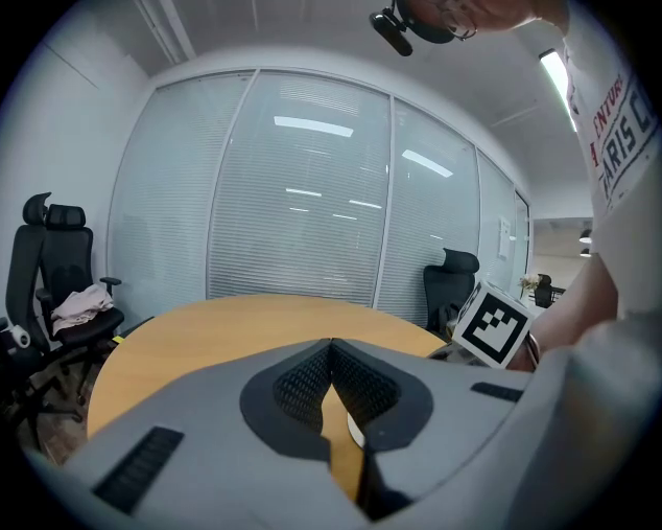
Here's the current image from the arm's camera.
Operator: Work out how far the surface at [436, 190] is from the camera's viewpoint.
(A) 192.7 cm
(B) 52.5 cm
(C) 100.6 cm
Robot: C
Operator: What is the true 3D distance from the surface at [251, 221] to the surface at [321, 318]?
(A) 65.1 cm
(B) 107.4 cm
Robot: A
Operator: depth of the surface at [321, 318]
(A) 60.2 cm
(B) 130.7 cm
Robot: A
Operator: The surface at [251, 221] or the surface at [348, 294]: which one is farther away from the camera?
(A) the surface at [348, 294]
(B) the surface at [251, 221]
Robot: A
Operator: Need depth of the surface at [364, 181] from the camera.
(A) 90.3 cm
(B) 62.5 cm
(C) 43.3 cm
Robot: A
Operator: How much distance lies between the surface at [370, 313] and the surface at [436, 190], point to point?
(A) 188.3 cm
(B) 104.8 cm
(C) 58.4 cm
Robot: B
